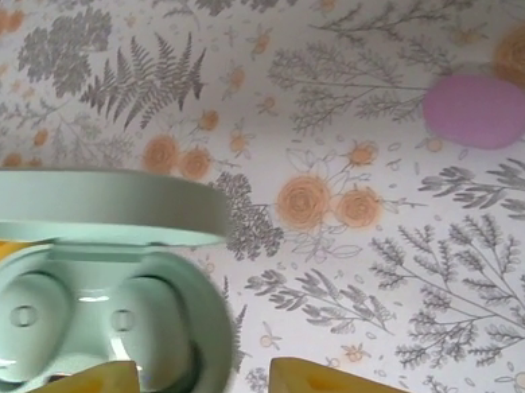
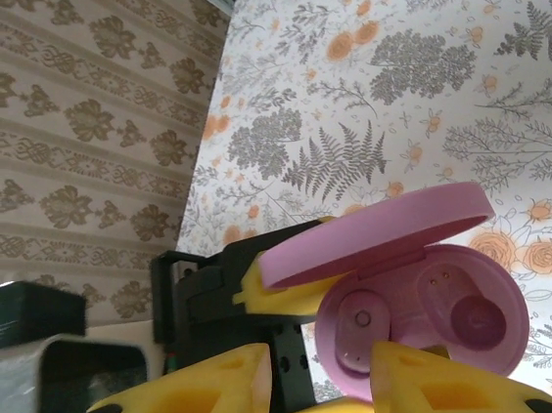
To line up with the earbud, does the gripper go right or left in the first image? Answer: left
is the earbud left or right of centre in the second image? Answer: right
